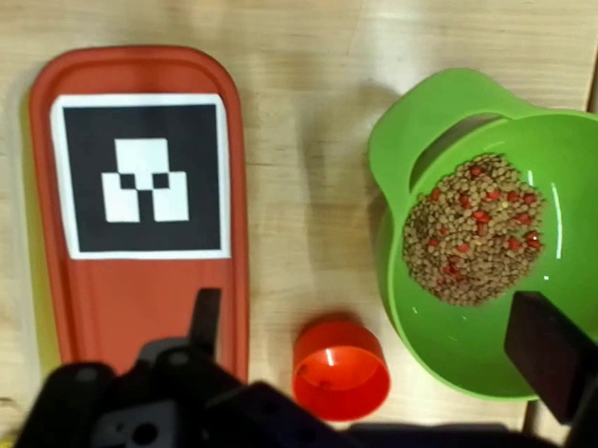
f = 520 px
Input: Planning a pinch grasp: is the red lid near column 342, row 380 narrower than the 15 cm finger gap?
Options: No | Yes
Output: Yes
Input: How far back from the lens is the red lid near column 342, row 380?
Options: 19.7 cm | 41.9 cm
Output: 41.9 cm
